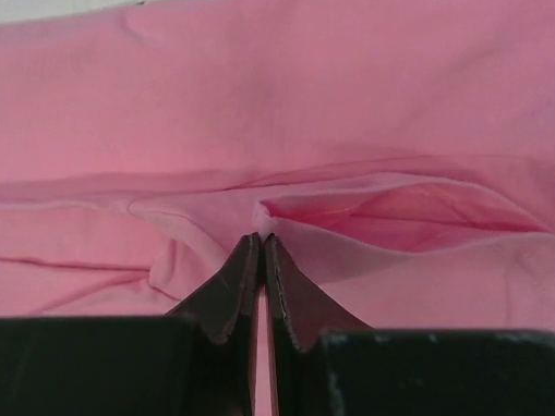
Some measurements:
<question>Can you tell how far the spot at (x=62, y=281) is from the camera?</question>
<answer>23.5 centimetres.</answer>
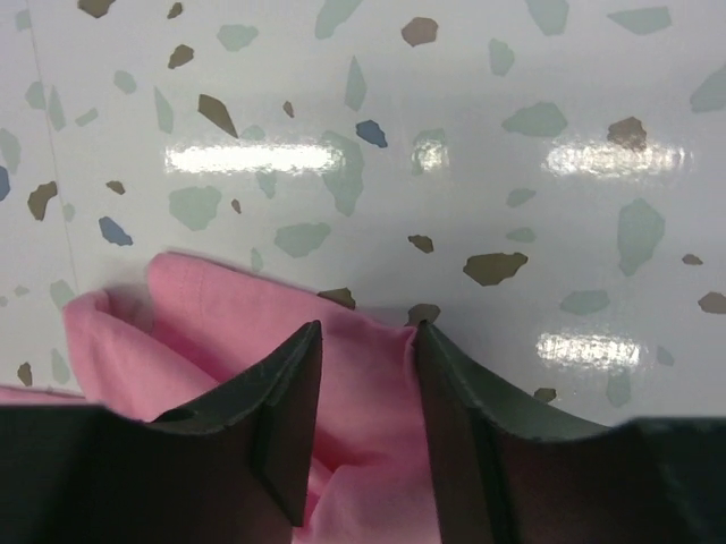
<question>Can you tell how far the spot at (x=590, y=507) is from the camera?</question>
<answer>3.8 centimetres.</answer>
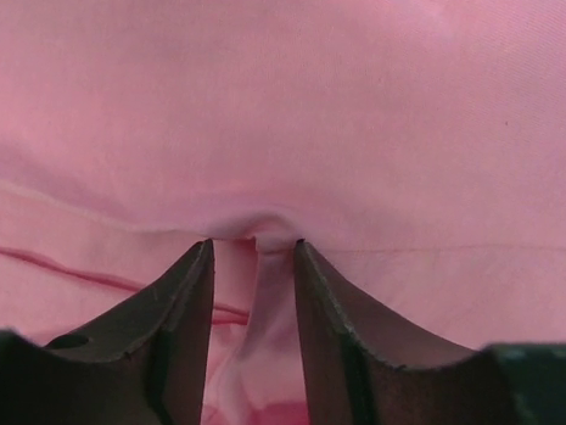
<question>Can you tell how far the spot at (x=175, y=296) is from the camera?</question>
<answer>9.7 centimetres.</answer>
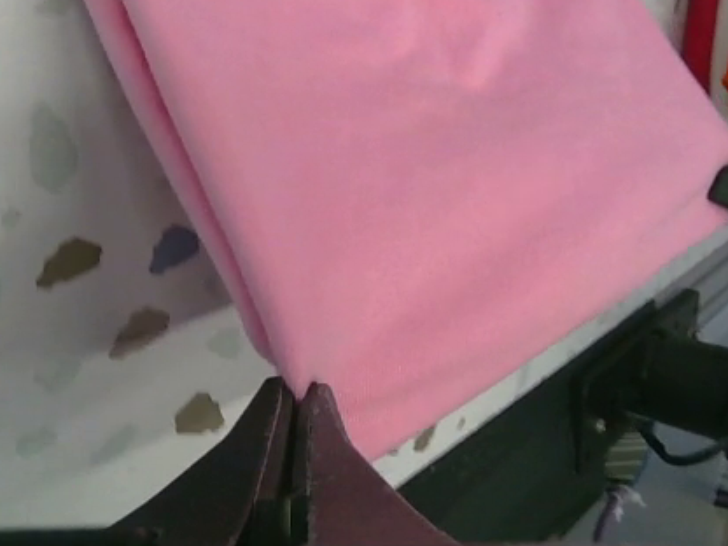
<question>Can you tell how far the spot at (x=454, y=48) is from the camera?</question>
<answer>23.3 centimetres.</answer>
